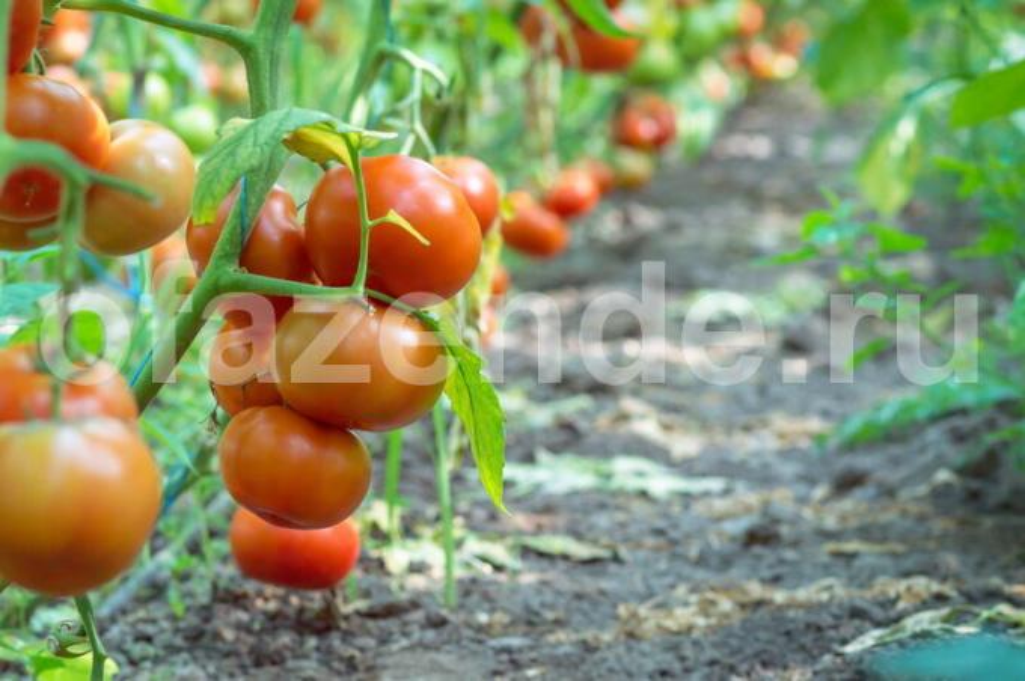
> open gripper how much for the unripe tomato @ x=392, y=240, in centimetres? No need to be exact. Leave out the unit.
7
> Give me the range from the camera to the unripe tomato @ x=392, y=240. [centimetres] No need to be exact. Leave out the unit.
80
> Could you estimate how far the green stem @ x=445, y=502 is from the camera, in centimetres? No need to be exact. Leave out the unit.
113
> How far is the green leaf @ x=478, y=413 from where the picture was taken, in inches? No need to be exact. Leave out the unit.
33
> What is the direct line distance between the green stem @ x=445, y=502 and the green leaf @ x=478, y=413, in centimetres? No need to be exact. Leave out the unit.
29
